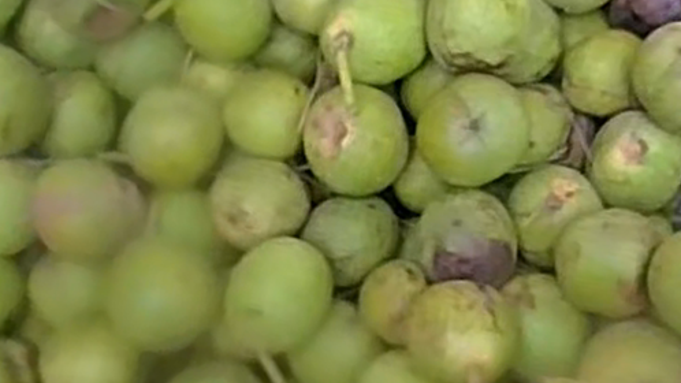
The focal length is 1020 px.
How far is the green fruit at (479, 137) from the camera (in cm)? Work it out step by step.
Opposite edges: (415, 130), (529, 130)
Actual span ≈ 4.9 cm
Apparent span = 529 - 415 = 114 px
Distance = focal length × actual span / apparent span = 1020 × 4.9 / 114 = 43.8 cm
